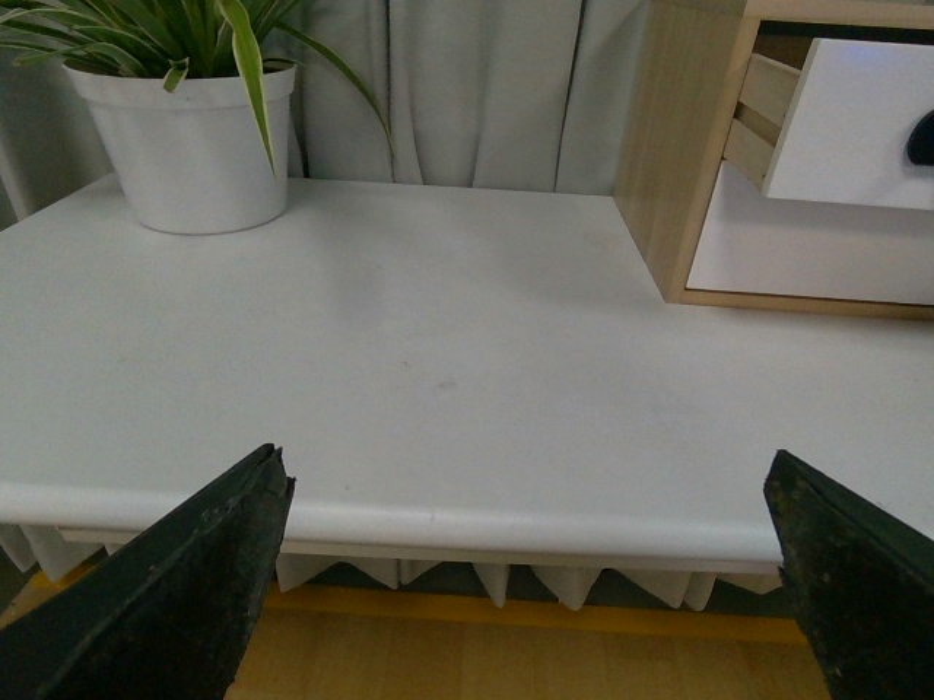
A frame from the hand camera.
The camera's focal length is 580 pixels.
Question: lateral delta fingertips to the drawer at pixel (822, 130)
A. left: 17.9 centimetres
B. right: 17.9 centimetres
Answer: B

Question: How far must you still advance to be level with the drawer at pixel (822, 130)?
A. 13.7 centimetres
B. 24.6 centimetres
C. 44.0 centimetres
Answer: B

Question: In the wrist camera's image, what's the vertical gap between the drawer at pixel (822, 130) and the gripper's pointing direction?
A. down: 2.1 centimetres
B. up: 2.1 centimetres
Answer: B

